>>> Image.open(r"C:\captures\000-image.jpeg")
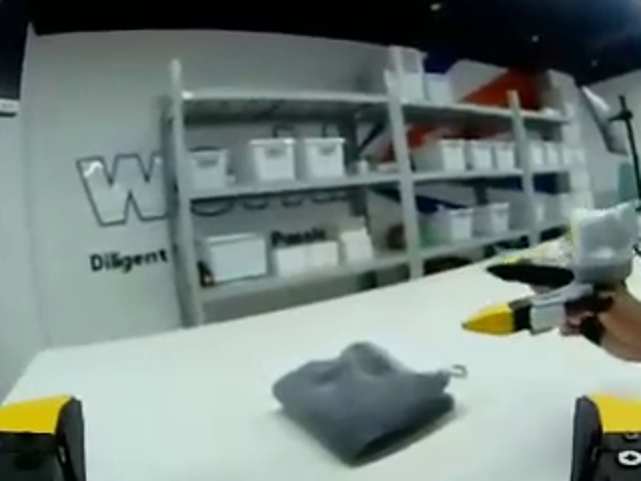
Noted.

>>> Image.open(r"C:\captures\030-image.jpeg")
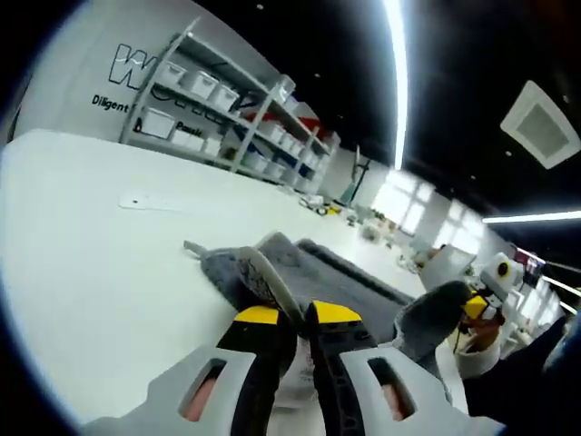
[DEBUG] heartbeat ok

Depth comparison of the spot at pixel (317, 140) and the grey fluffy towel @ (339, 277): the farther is the spot at pixel (317, 140).
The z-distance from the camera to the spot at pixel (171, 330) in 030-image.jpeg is 0.11 metres.
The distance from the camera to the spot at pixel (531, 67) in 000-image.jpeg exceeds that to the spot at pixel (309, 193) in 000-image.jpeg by 1.33 metres.
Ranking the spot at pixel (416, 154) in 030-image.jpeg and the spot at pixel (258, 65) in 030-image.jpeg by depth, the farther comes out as the spot at pixel (416, 154) in 030-image.jpeg.
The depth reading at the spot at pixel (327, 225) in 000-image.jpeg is 3.29 metres.
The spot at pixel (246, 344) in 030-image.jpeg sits 0.07 metres from the camera.
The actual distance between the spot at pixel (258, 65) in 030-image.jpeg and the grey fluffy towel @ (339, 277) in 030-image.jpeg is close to 3.39 metres.
